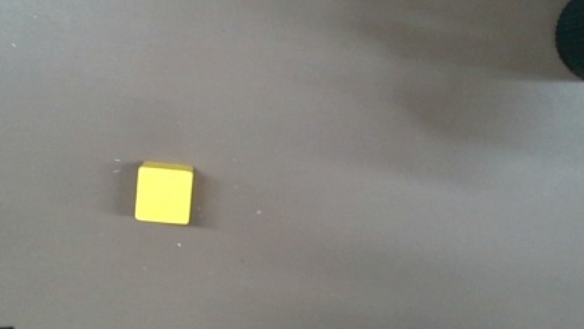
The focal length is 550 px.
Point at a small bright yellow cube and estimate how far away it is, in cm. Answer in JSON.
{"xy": [162, 182], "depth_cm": 49.8}
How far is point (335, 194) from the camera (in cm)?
55.5
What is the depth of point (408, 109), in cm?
54.9
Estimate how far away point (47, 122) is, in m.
0.538
